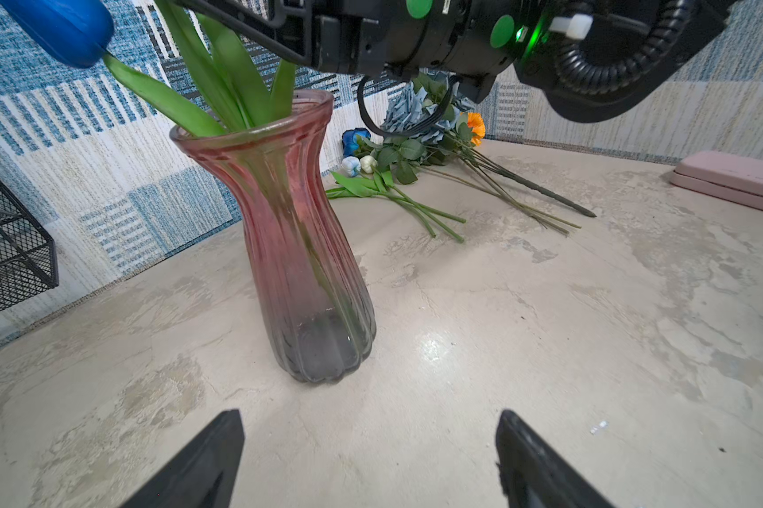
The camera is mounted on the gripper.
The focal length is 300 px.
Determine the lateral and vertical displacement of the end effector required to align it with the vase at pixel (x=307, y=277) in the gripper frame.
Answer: left: 4.1 centimeters / down: 2.4 centimeters
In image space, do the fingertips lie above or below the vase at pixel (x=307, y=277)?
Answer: below
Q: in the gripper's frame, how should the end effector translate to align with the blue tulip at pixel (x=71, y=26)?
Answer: left: 13.2 centimeters / up: 11.5 centimeters
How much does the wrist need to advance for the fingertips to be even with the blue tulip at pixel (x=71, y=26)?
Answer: 10.5 centimeters
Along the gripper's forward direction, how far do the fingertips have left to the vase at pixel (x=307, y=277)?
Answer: 13.0 centimeters
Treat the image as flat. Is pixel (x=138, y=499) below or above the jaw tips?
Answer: below
